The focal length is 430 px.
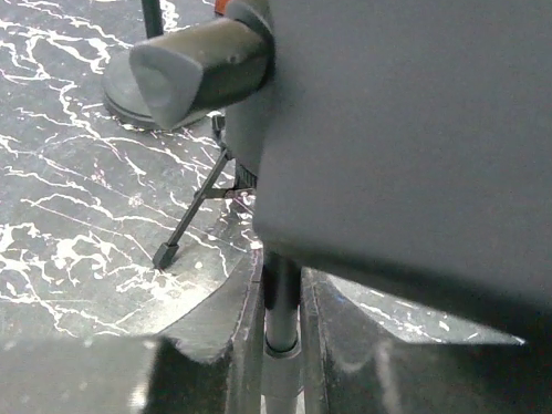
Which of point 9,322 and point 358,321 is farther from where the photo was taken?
point 9,322

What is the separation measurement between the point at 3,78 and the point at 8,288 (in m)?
0.233

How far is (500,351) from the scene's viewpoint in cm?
3.3

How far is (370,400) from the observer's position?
40 mm

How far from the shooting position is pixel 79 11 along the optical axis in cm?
50.8

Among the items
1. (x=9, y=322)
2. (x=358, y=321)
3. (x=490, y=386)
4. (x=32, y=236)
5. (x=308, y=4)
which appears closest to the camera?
(x=490, y=386)

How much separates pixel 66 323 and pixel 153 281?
6.5cm

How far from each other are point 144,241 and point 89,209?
0.056 m

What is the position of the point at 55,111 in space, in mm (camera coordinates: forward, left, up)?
(418, 210, 91)

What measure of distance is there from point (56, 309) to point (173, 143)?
17.8 centimetres

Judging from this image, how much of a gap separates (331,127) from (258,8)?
0.081 ft

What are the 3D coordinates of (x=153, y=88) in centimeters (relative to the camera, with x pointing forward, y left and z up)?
(7.0, 2.0, 1.9)

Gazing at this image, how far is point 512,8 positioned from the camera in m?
0.047

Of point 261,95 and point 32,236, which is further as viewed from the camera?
point 32,236

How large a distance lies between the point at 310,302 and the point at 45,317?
0.913ft

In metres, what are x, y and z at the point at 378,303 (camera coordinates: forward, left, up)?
(0.349, -0.084, -0.078)

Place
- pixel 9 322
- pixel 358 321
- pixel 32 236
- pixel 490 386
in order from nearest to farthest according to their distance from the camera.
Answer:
1. pixel 490 386
2. pixel 358 321
3. pixel 9 322
4. pixel 32 236

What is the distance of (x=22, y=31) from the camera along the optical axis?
18.72 inches

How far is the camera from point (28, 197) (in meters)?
0.362

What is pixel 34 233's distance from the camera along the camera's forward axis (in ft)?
1.131

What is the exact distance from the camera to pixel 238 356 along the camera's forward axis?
0.218 feet

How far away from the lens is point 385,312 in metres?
0.345

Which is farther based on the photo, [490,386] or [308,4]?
[308,4]
